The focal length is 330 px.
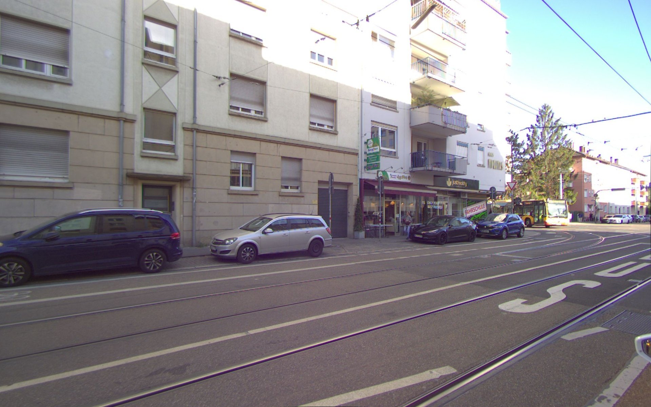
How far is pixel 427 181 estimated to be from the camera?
75.2ft

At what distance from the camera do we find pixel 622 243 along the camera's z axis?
588 inches

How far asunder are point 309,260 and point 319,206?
744 centimetres

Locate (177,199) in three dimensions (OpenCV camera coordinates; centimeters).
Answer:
(-587, -24, 1304)

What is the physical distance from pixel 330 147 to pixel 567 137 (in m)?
56.4

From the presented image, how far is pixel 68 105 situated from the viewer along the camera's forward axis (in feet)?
35.7

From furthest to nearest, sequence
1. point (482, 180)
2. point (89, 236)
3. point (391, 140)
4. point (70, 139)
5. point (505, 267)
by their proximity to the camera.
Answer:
point (482, 180)
point (391, 140)
point (70, 139)
point (505, 267)
point (89, 236)

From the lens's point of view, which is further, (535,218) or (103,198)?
(535,218)

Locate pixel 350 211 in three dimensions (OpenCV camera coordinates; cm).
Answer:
(126, 29, 1858)

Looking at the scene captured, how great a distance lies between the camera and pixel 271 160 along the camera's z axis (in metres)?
15.5

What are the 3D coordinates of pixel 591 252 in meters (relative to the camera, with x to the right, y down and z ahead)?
(9.38, 1.58, 11.86)

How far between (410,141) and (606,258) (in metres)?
14.5

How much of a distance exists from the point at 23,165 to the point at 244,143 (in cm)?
736

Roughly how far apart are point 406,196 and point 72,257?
18811mm

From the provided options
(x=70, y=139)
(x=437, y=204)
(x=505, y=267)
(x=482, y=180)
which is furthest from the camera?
(x=482, y=180)

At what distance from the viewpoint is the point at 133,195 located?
12.1 metres

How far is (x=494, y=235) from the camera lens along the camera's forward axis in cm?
2064

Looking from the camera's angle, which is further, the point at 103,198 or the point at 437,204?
the point at 437,204

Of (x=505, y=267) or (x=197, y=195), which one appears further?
(x=197, y=195)

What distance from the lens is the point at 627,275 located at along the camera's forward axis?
299 inches

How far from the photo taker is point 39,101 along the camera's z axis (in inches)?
411

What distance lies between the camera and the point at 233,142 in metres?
14.4

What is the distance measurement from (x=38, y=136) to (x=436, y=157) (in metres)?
22.1
